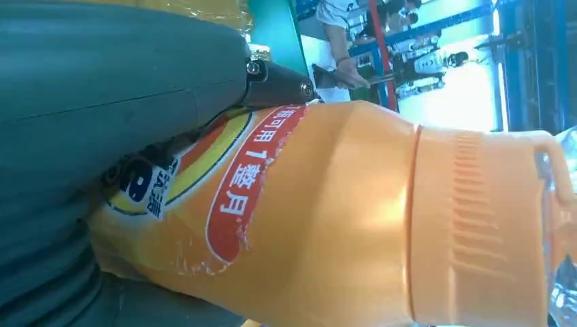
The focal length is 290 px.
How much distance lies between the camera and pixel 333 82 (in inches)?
40.19
